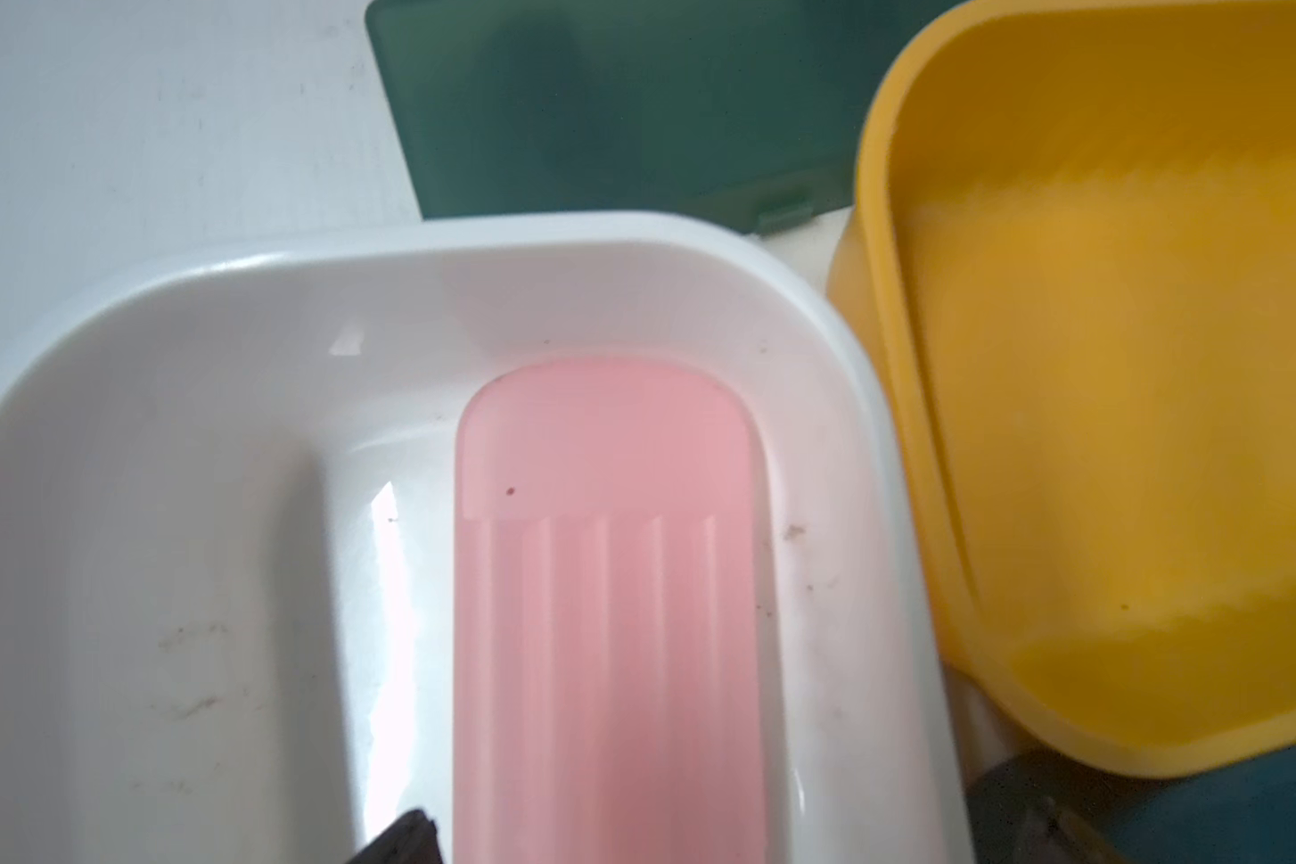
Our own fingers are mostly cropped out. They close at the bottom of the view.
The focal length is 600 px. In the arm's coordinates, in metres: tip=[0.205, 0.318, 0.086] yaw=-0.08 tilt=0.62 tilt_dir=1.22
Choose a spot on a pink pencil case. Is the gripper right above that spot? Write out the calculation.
Pink pencil case: pixel (612, 710)
Spot straight below the gripper: (689, 748)
Gap right in the image ≈ -0.020 m
Gap up in the image ≈ 0.008 m
Image right, in the arm's axes = (cos(yaw), sin(yaw)) = (cos(-0.08), sin(-0.08)) = (0.997, -0.080)
Image up, in the arm's axes = (-sin(yaw), cos(yaw)) = (0.080, 0.997)
Move = gap right × image right + gap up × image up = -0.020 × (0.997, -0.080) + 0.008 × (0.080, 0.997) = (-0.019, 0.010) m
Goal = tip + move = (0.205, 0.318) + (-0.019, 0.010) = (0.186, 0.328) m
Distance to move = √((-0.019)² + 0.010²) = 0.021 m
Lined up (within 0.02 m)? 0.021 ≥ 0.02, so no
